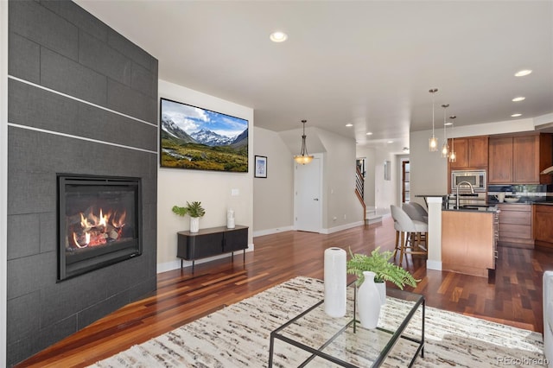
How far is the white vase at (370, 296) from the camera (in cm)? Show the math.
Edge pixels: (367, 271), (370, 329)
Actual size ≈ 34.4 cm
Apparent size = √((370 - 367)² + (329 - 271)²) = 58 px
Focal length ≈ 290 px
Distance = focal length × actual size / apparent size = 290 × 34.4 / 58 = 172.0 cm
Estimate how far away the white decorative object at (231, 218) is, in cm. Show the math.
Edge pixels: (230, 208), (230, 228)
Actual size ≈ 32.8 cm
Apparent size = 228 - 208 = 20 px
Distance = focal length × actual size / apparent size = 290 × 32.8 / 20 = 475.6 cm
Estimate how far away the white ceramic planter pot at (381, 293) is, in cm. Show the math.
Edge pixels: (377, 282), (383, 305)
Actual size ≈ 15.6 cm
Apparent size = √((383 - 377)² + (305 - 282)²) = 24 px
Distance = focal length × actual size / apparent size = 290 × 15.6 / 24 = 188.5 cm
